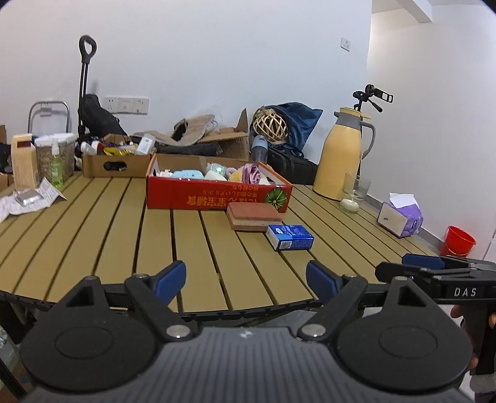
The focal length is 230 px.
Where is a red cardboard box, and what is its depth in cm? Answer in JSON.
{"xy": [217, 195], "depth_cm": 48.1}
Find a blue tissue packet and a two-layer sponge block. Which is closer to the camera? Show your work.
Blue tissue packet: at (290, 237), depth ≈ 39.4 cm
Two-layer sponge block: at (253, 216), depth ≈ 44.0 cm
Compare the depths: 39.4 < 44.0
Closer to the camera: blue tissue packet
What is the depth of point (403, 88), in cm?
177.7
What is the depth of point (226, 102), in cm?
116.6
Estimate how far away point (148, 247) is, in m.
0.34
